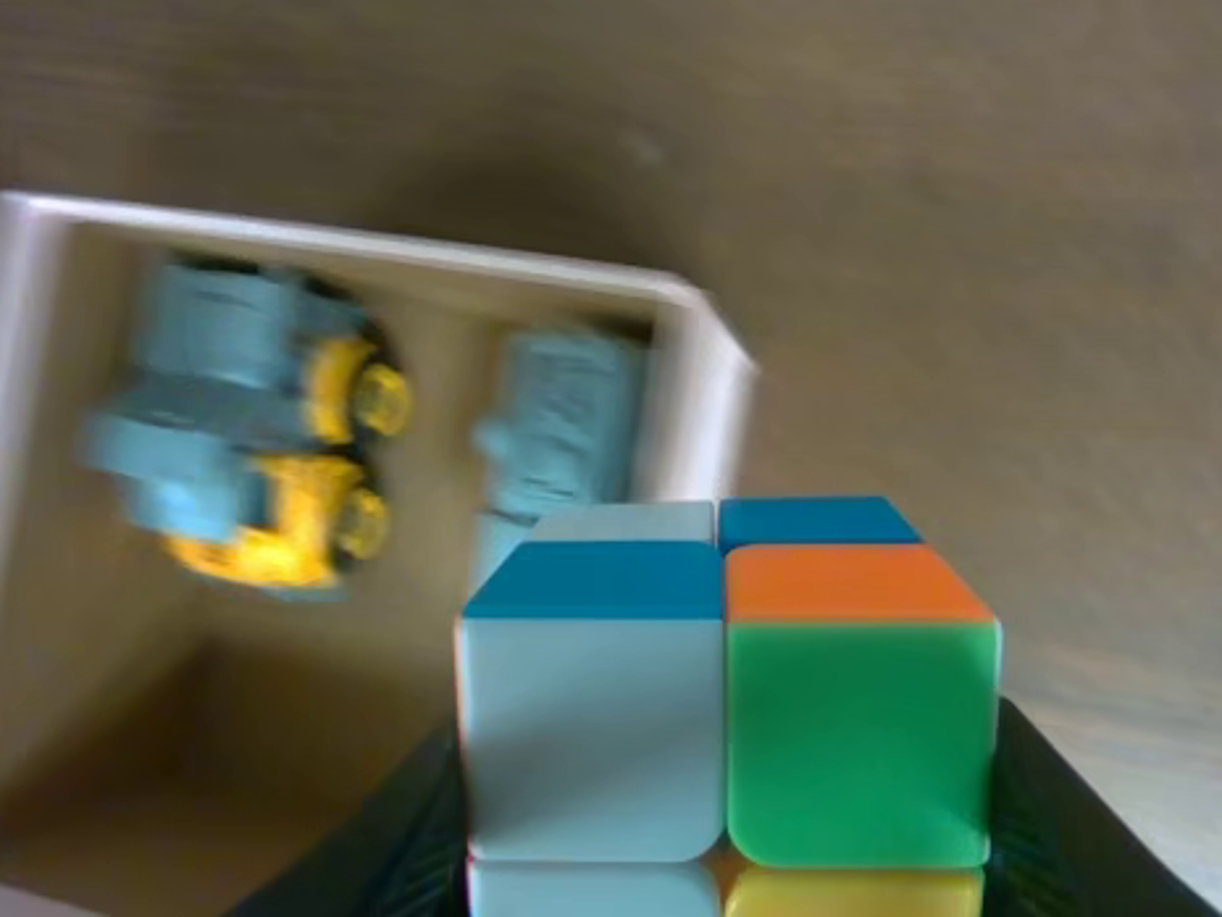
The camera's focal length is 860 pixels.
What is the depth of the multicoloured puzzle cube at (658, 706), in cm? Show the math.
Actual span ≈ 5.1 cm
Endpoints: (461, 706), (994, 706)
Span in the image = 994 - 461 = 533 px
Depth = focal length × actual span / span in the image = 860 × 5.1 / 533 = 8.2 cm
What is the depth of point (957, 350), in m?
0.278
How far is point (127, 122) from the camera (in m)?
0.342
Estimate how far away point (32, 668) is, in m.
0.247
